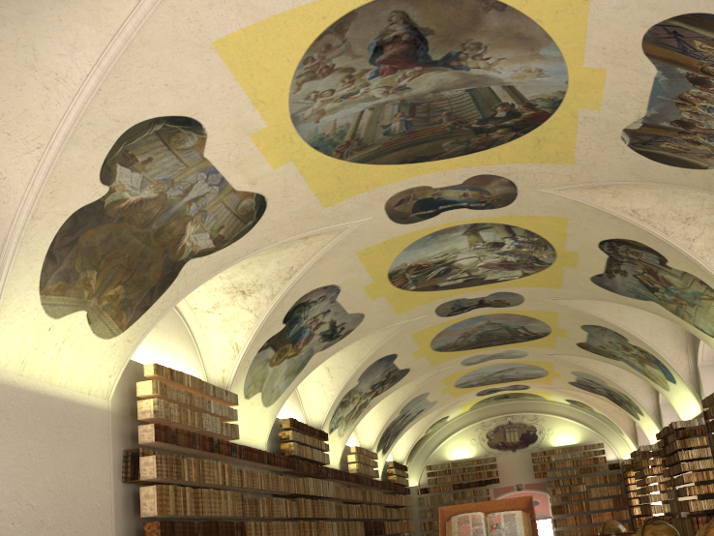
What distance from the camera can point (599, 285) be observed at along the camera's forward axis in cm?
2034

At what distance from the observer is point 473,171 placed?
14634 millimetres

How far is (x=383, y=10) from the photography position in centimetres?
1003

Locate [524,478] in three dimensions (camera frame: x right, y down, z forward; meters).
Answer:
(8.03, 10.06, 40.31)

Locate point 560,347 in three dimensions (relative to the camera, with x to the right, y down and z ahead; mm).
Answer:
(6832, 2675, 28427)

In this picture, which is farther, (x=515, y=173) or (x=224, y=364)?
(x=224, y=364)

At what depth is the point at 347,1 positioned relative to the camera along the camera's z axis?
9.78m

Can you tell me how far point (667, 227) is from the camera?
1570cm

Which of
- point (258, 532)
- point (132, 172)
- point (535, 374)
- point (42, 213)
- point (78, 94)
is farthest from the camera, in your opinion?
point (535, 374)

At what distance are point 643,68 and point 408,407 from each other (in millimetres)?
23993

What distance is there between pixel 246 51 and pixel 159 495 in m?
6.94

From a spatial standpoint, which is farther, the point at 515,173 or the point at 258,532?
the point at 258,532

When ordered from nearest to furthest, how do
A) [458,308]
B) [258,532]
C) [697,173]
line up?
[697,173] < [258,532] < [458,308]

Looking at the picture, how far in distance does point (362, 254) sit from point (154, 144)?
7.13 metres

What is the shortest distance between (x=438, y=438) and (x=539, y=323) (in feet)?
57.7

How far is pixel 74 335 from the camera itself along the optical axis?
1203 cm

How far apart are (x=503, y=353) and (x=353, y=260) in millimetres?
14011

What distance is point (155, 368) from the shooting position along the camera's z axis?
1377 cm

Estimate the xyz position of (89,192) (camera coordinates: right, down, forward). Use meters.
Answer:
(-3.28, -0.93, 10.75)

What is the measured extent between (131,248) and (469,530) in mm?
6029

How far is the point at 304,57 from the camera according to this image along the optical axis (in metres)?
10.6

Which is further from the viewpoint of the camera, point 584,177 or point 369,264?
point 369,264

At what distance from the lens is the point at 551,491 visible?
39104mm
